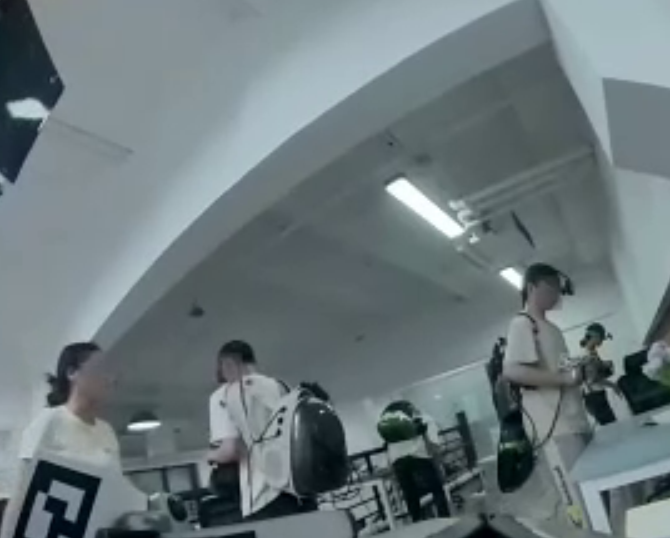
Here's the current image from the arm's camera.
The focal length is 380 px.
farthest of the point at <216, 281> and the point at <226, 61>: The point at <216, 281>
the point at <576, 148> depth: 2.8m
the point at <606, 471>/the point at <246, 176> closer to camera: The point at <606, 471>
